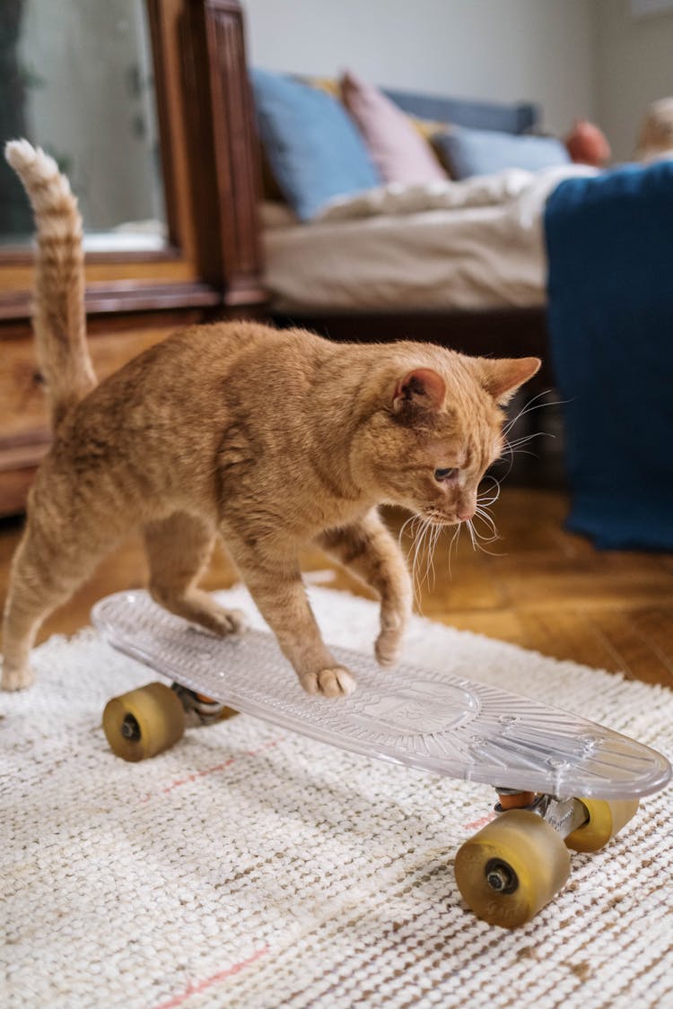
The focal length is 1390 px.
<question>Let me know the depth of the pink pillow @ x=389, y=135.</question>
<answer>4.91 meters</answer>
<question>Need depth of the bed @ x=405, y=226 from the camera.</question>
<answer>4.08 meters</answer>
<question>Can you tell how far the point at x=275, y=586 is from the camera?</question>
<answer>2.59 meters</answer>
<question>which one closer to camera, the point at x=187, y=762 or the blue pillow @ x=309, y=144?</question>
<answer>the point at x=187, y=762</answer>
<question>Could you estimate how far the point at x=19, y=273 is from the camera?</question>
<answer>3.79 meters</answer>
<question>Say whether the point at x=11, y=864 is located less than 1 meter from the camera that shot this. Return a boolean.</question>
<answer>false</answer>
